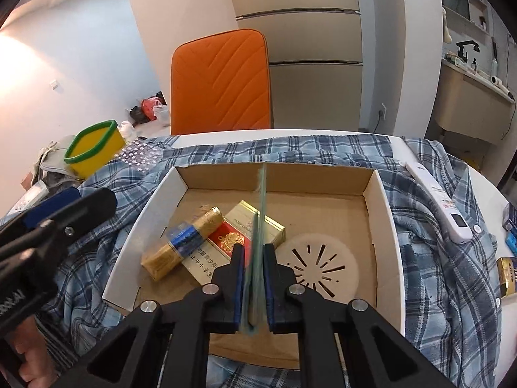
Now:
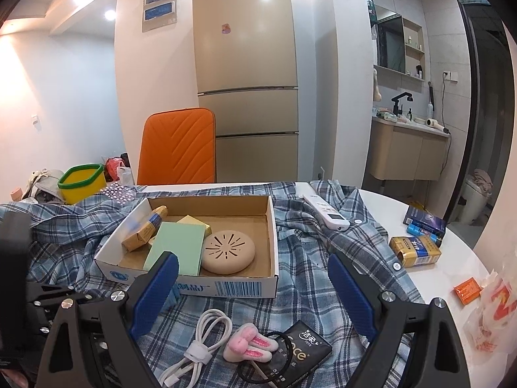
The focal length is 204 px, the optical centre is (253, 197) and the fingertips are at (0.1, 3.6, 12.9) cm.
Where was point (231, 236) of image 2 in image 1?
[320, 249]
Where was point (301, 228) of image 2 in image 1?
[416, 230]
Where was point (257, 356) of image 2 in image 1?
out of view
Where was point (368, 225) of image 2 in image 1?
[486, 237]
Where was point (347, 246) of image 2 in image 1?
[472, 281]
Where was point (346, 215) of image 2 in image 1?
[461, 212]
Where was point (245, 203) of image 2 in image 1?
[335, 177]
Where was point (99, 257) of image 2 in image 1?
[108, 294]
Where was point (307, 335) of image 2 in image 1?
out of view
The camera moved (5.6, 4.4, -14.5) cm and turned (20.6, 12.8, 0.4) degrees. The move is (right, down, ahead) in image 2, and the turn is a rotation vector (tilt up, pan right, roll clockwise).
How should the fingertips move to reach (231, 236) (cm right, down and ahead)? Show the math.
In image 1: (320, 249)
Lens distortion: small
With the camera's turn undone = (320, 249) rotated by (-20.6, -12.8, -0.4) degrees = (280, 334)
Disparity in y = 334 - 236 = 98 px
Pixels from centre = 334 - 197 = 137 px
Depth = (focal length * move down - pixels from centre * move ahead) / disparity = (204 * 4.4 - 137 * (-14.5)) / 98 = (897.6 - (-1986.5)) / 98 = 2884.1 / 98 = 29.4 cm
Right of the camera ~ -3.2 cm
Down from the camera ~ 5.8 cm
From the fingertips = (right, down, depth) - fingertips = (-3.2, 5.8, 29.4) - (0.1, 3.6, 12.9) = (-3.3, 2.2, 16.5) cm
If I closed now, would that point be between the fingertips? no
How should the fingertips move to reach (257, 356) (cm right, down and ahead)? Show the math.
In image 1: out of view, so can't triangulate
Depth by eye ~ 13.3 cm
Right of the camera ~ 0.4 cm
Down from the camera ~ 13.4 cm
From the fingertips = (right, down, depth) - fingertips = (0.4, 13.4, 13.3) - (0.1, 3.6, 12.9) = (0.3, 9.8, 0.4) cm
If I closed now, would that point be between the fingertips? no
